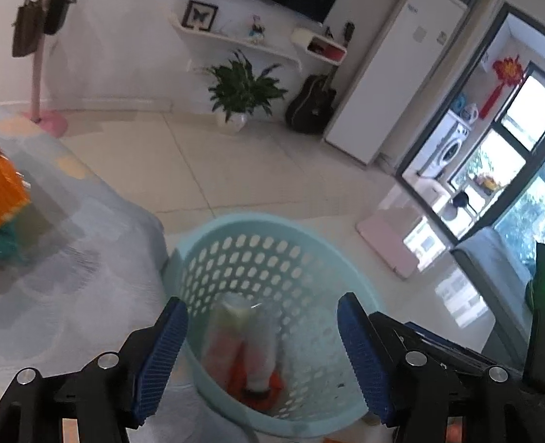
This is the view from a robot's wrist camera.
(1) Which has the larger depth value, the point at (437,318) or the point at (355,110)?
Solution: The point at (355,110) is the more distant one.
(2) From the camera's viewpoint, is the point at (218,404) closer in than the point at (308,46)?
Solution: yes
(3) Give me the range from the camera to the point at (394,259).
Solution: The camera is 0.914 metres from the point at (394,259).
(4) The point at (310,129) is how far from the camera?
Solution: 2.421 metres or so.
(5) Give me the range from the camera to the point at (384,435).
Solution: Depth: 0.448 metres.
